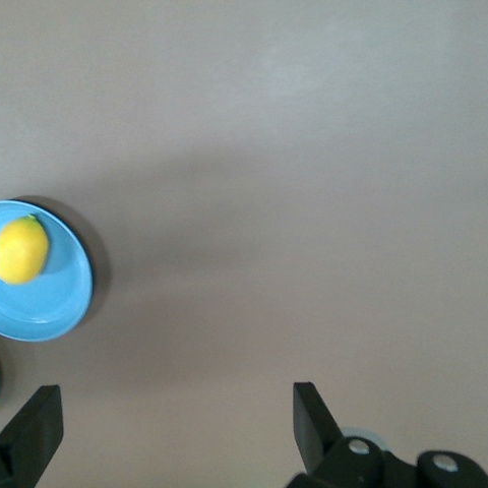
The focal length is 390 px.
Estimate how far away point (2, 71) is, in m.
0.479
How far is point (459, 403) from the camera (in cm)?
54.3
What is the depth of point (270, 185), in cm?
48.6
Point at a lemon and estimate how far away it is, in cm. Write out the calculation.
Location: (20, 248)
Opposite edges: (0, 231), (40, 271)
Apparent span = sqrt((40 - 0)^2 + (271 - 231)^2) = 57 px
True span: about 6.7 cm
Depth = focal length * true span / apparent span = 390 * 6.7 / 57 = 45.8 cm
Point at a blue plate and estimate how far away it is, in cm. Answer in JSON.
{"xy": [41, 309], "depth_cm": 55.1}
